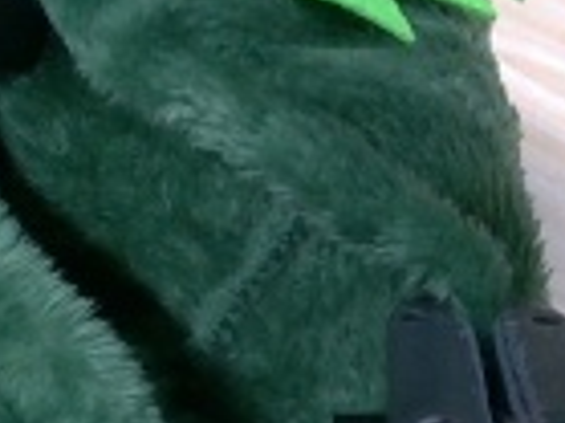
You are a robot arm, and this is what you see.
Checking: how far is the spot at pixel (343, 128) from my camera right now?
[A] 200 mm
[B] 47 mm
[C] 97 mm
[C] 97 mm
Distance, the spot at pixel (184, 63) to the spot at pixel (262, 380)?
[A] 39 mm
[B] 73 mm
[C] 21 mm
[A] 39 mm
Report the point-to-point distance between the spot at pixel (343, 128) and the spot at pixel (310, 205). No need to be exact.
9 mm
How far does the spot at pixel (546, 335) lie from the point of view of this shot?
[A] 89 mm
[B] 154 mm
[A] 89 mm
